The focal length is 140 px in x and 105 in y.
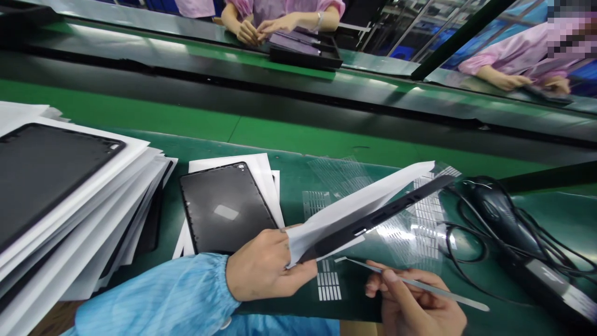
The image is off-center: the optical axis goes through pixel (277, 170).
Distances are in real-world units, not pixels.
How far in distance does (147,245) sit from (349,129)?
0.591 metres

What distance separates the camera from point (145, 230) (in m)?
0.216

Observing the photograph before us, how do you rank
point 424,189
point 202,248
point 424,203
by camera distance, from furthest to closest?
point 424,203 > point 202,248 > point 424,189

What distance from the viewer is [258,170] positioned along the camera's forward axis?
0.284 m

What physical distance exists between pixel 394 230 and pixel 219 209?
0.320 metres

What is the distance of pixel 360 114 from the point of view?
47.3 centimetres

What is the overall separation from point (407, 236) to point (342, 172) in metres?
0.188

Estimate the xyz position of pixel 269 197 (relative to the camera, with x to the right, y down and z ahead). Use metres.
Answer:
(-0.015, 0.065, 0.262)

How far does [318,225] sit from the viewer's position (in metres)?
0.082

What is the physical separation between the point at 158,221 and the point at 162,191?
6.6 centimetres

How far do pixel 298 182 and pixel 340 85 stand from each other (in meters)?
0.662

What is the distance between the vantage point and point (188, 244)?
0.698 ft

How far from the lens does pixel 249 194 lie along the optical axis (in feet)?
0.848

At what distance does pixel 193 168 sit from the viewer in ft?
0.889

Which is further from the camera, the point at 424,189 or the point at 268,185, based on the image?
the point at 268,185

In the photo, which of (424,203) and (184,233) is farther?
(424,203)

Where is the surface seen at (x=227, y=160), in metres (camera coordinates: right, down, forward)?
(-0.098, -0.028, 0.286)

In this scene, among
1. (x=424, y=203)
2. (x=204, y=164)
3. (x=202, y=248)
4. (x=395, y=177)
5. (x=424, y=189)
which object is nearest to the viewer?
(x=424, y=189)

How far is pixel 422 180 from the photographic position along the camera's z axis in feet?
1.096

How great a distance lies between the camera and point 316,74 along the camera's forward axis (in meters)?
0.595

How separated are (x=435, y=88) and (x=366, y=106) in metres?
0.488

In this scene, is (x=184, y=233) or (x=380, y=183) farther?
(x=184, y=233)

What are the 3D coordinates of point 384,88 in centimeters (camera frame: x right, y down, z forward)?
(46.4, -47.2, 62.6)
